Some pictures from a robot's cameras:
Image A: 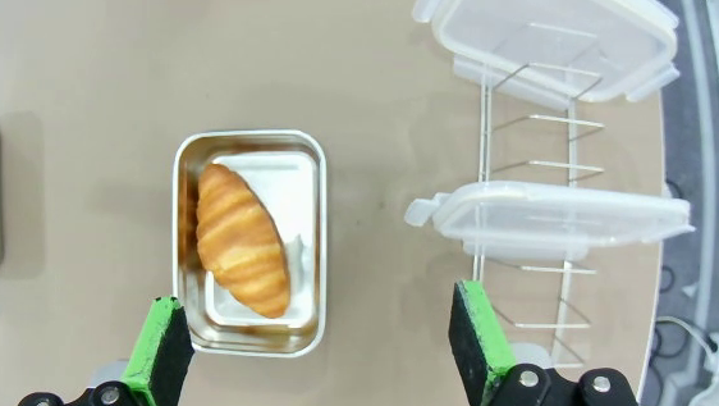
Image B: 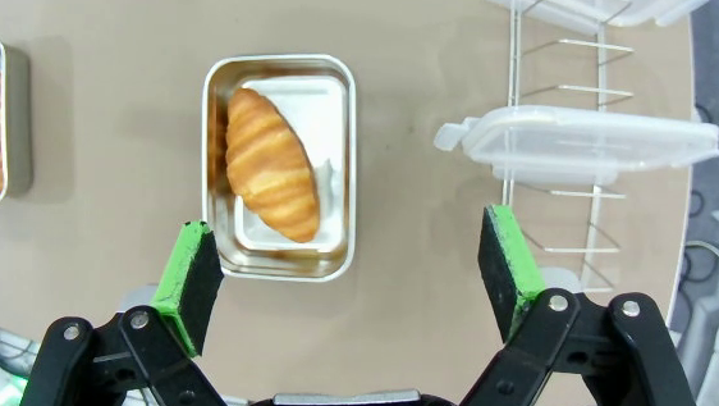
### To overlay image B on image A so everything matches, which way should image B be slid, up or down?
down

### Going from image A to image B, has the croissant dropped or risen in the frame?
risen

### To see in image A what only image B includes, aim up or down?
down

